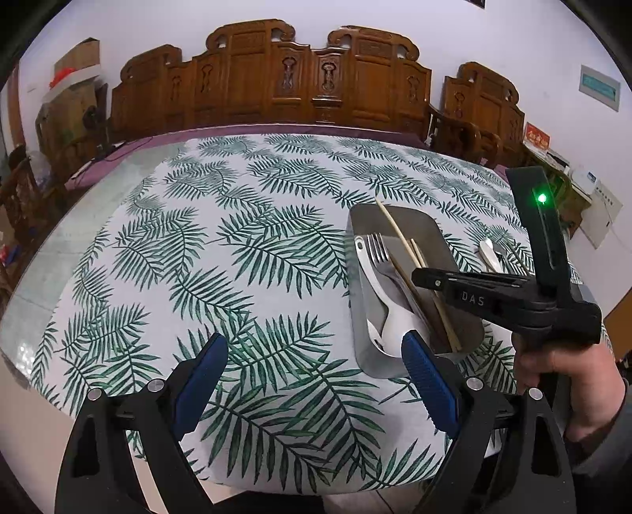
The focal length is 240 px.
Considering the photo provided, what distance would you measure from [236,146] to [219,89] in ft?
2.93

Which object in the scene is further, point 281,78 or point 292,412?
point 281,78

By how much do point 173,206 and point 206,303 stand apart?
0.24 metres

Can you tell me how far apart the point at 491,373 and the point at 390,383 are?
0.13 meters

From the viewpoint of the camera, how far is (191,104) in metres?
1.07

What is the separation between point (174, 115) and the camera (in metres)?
1.09

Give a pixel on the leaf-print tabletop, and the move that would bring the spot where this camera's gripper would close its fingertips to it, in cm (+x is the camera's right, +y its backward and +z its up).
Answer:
(236, 257), offset (-10.2, -17.4, 5.0)

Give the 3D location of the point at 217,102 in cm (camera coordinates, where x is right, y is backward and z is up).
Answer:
(-56.7, -107.8, 96.0)

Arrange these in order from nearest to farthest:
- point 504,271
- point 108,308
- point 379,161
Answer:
point 108,308 → point 504,271 → point 379,161

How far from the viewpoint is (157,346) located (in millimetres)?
210

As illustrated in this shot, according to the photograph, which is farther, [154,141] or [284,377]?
[154,141]

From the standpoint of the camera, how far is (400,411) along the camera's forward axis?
7.39 inches

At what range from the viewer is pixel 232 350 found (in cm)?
22.1

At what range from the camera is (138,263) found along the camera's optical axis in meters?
0.28

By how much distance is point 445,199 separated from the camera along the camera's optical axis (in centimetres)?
46.2

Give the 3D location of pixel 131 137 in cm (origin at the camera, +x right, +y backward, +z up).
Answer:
(-126.6, -112.1, 90.3)

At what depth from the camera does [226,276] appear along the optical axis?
0.28 meters
